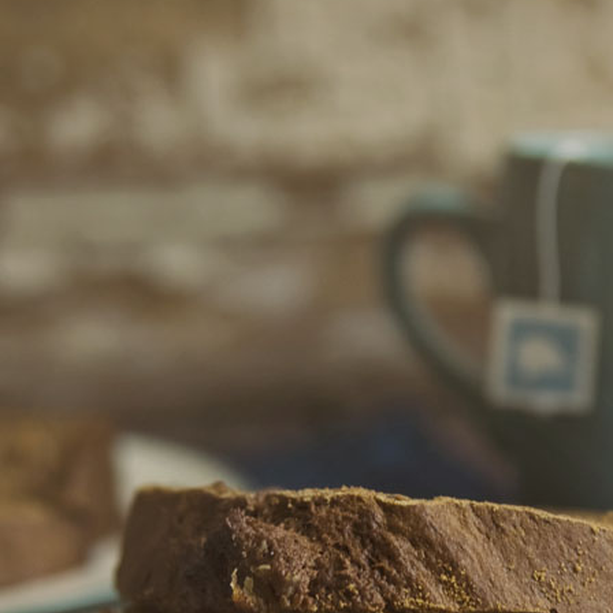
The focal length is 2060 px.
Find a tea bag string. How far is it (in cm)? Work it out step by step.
Position in the image: (552, 216)
Endpoints: (543, 300), (561, 137)
Apparent span = sqrt((561 - 543)**2 + (300 - 137)**2) = 164 px
Physical span ~ 3.9 cm
Depth = focal length * physical span / apparent span = 2060 * 3.9 / 164 = 49.0 cm
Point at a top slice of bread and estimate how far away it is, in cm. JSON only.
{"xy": [379, 558], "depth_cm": 36.8}
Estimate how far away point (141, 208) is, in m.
0.651
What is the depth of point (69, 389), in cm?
66.0
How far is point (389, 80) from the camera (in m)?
0.659
